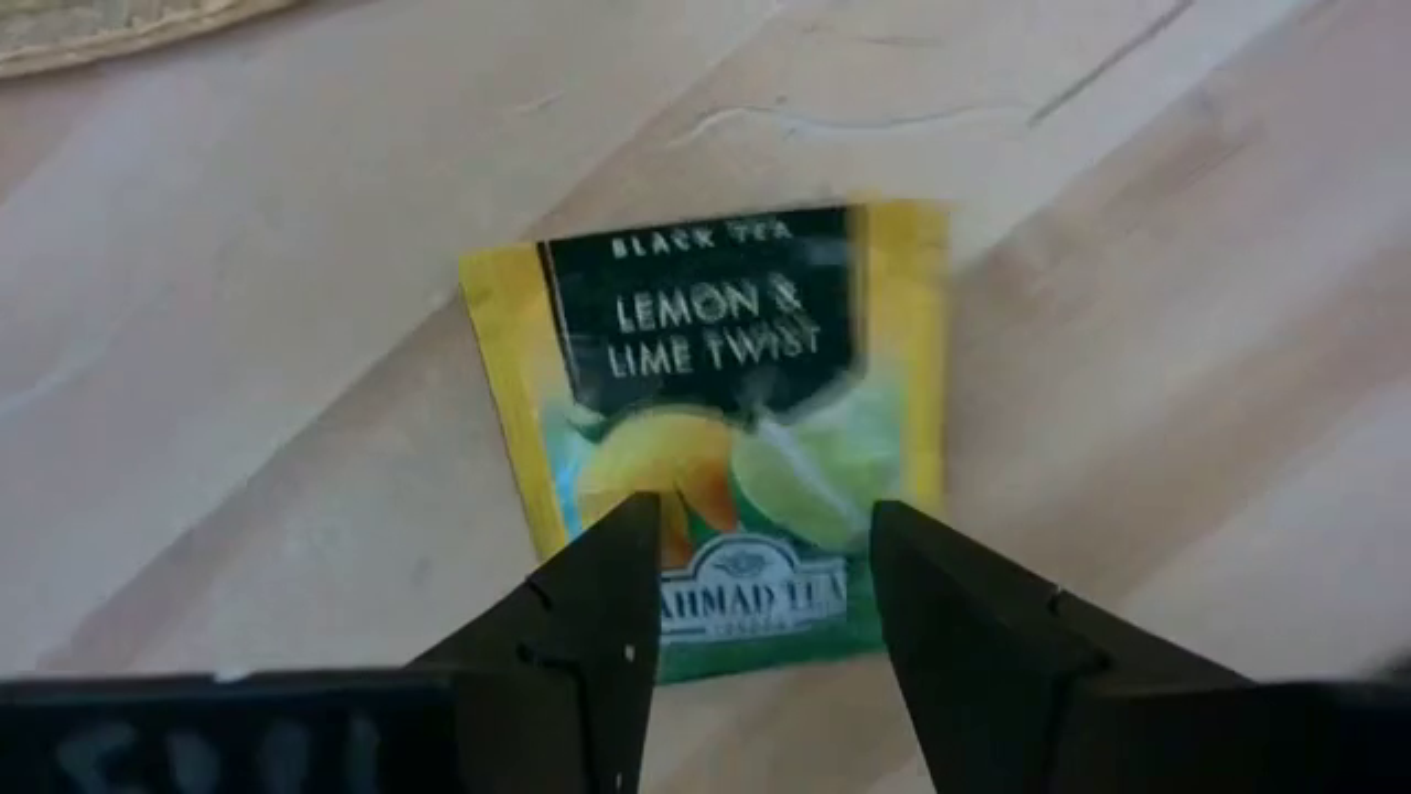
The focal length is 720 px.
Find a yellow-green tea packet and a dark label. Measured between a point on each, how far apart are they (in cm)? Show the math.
Yellow-green tea packet: pixel (713, 349), depth ~ 10.2 cm
Dark label: pixel (702, 307), depth ~ 10.0 cm
Difference across the image ~ 0.6 cm
Depth difference = 10.2 - 10.0 = 0.2 cm
Straight-line distance = sqrt(difference across the image**2 + depth difference**2) = sqrt(0.6**2 + 0.2**2) = 0.6 cm
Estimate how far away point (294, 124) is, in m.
0.09
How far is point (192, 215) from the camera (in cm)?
9.1
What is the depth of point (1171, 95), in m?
0.10
